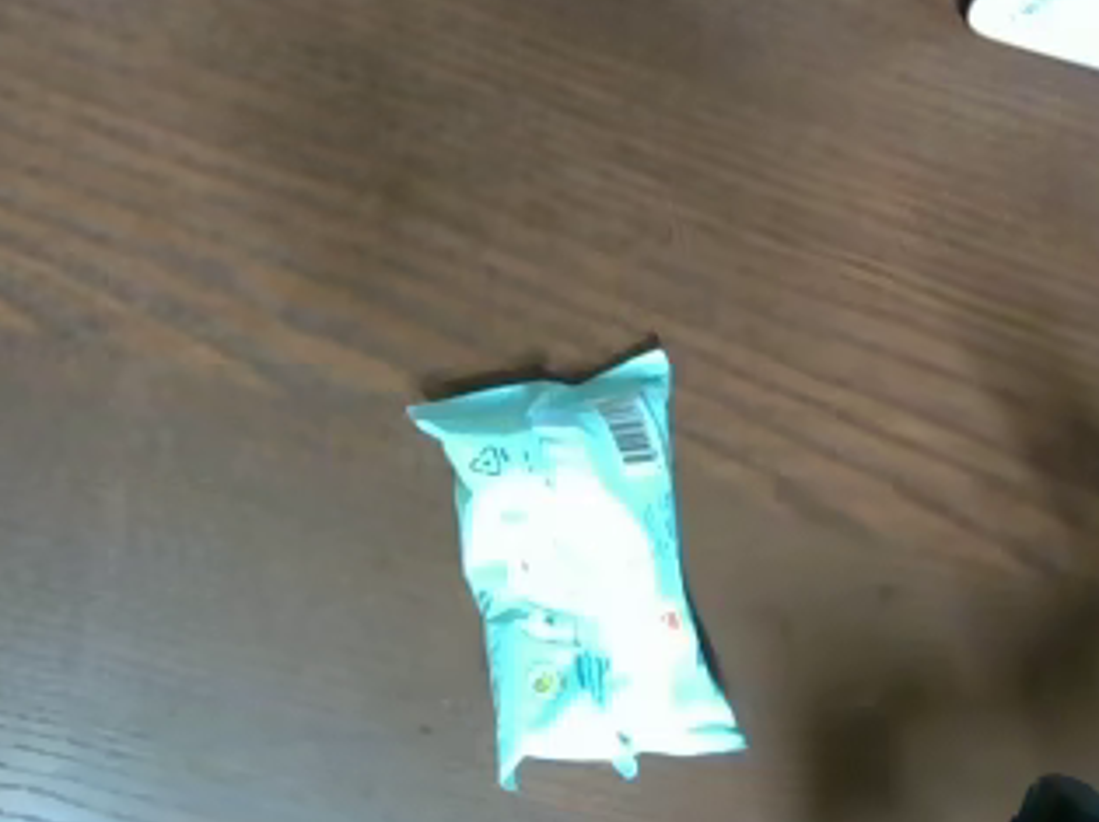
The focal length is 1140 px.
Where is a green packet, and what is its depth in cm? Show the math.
Location: (582, 575)
Edge pixels: (536, 366), (617, 771)
Size in pixels = sqrt((617 - 536)^2 + (771 - 366)^2) = 413 px
Real size ≈ 12.7 cm
Distance from the camera = focal length * real size / size in pixels = 1140 * 12.7 / 413 = 35.1 cm
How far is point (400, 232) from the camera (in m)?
0.363
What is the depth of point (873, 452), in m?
0.388
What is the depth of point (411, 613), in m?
0.358
